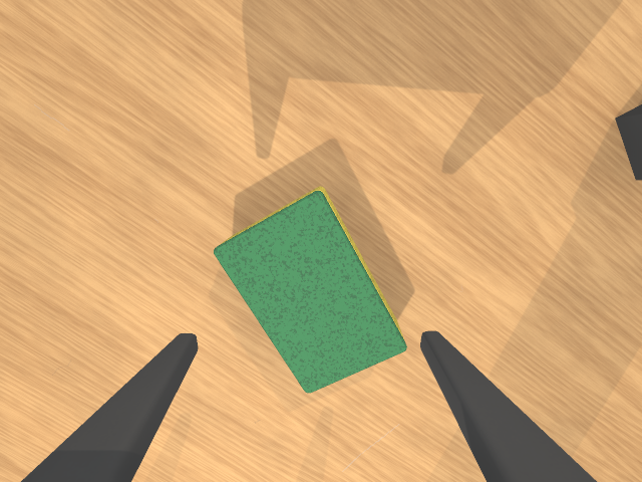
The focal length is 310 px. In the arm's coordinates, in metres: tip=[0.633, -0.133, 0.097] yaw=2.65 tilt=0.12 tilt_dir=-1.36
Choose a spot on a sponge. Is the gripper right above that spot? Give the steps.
Sponge: at (312, 291)
Where the gripper would land: (317, 289)
Gap right in the image ≈ -0.003 m
Gap up in the image ≈ -0.001 m
Image right, in the arm's axes = (cos(yaw), sin(yaw)) = (cos(2.65), sin(2.65)) = (-0.882, 0.472)
Image up, in the arm's axes = (-sin(yaw), cos(yaw)) = (-0.472, -0.882)
Move = gap right × image right + gap up × image up = -0.003 × (-0.882, 0.472) + (-0.001) × (-0.472, -0.882) = (0.003, -0.001) m
Target = tip + move = (0.633, -0.133) + (0.003, -0.001) = (0.636, -0.134) m
Distance to move = √(0.003² + (-0.001)²) = 0.003 m
Lined up (within 0.02 m)? 0.003 < 0.02, so yes
